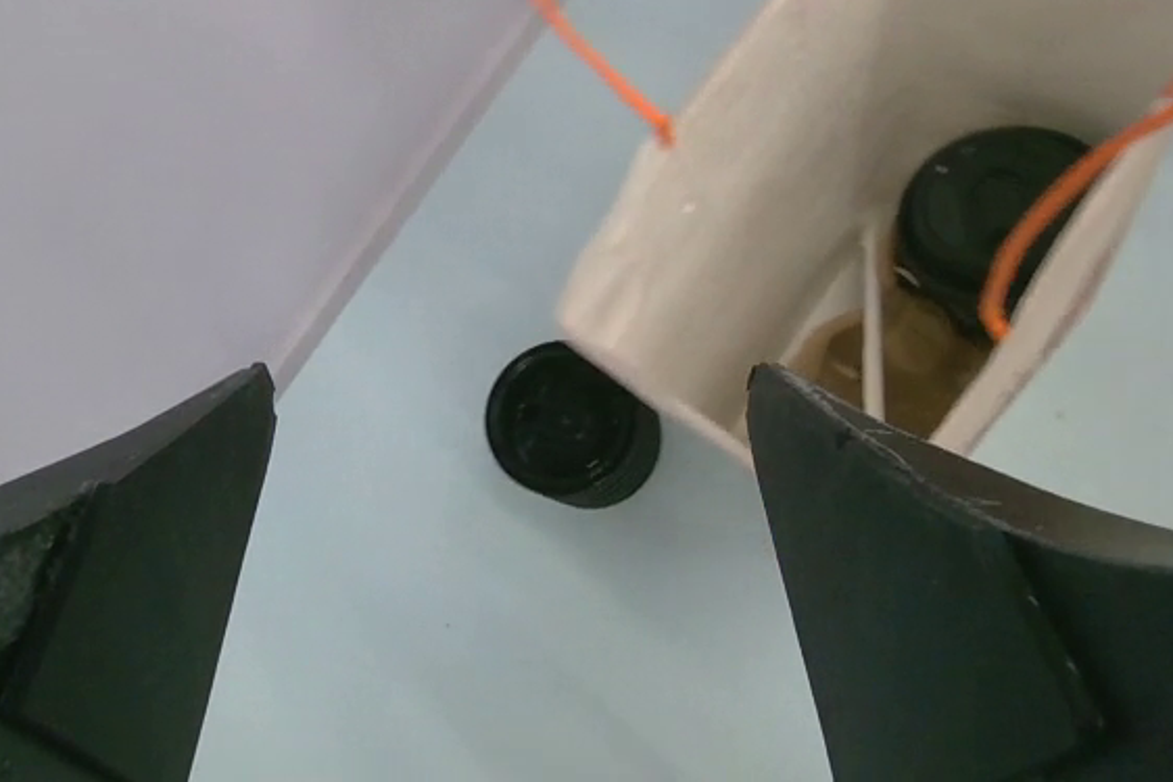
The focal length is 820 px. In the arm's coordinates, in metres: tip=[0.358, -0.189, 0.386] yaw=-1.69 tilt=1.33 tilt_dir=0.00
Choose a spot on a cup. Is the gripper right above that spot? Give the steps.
Cup: at (988, 213)
Spot straight below the gripper: (826, 560)
Gap right in the image ~ 0.109 m
Gap up in the image ~ 0.132 m
Image right, in the arm's axes = (cos(yaw), sin(yaw)) = (cos(-1.69), sin(-1.69)) = (-0.119, -0.993)
Image up, in the arm's axes = (-sin(yaw), cos(yaw)) = (0.993, -0.119)
Move = gap right * image right + gap up * image up = 0.109 * (-0.119, -0.993) + 0.132 * (0.993, -0.119) = (0.118, -0.124) m
New position = tip + move = (0.358, -0.189) + (0.118, -0.124) = (0.476, -0.313) m
Length of the move = sqrt(0.118**2 + (-0.124)**2) = 0.171 m
Lined up (within 0.02 m)? 0.171 >= 0.02, so no
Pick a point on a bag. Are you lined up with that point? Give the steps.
Bag: at (739, 267)
Spot straight below the gripper: (826, 560)
Gap right in the image ~ 0.002 m
Gap up in the image ~ 0.118 m
Image right, in the arm's axes = (cos(yaw), sin(yaw)) = (cos(-1.69), sin(-1.69)) = (-0.119, -0.993)
Image up, in the arm's axes = (-sin(yaw), cos(yaw)) = (0.993, -0.119)
Move = gap right * image right + gap up * image up = 0.002 * (-0.119, -0.993) + 0.118 * (0.993, -0.119) = (0.117, -0.016) m
New position = tip + move = (0.358, -0.189) + (0.117, -0.016) = (0.475, -0.205) m
Length of the move = sqrt(0.117**2 + (-0.016)**2) = 0.118 m
Lined up (within 0.02 m)? 0.118 >= 0.02, so no
